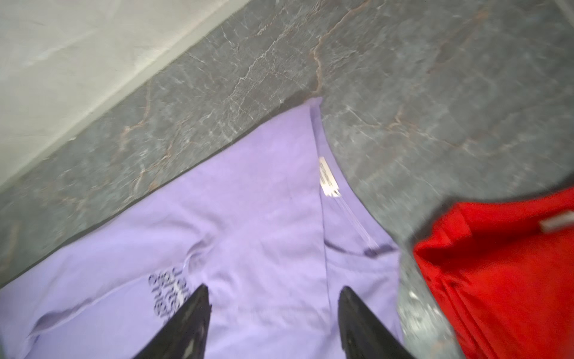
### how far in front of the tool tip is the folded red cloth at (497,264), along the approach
57 millimeters

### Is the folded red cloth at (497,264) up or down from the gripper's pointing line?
down

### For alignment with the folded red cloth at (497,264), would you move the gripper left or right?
right

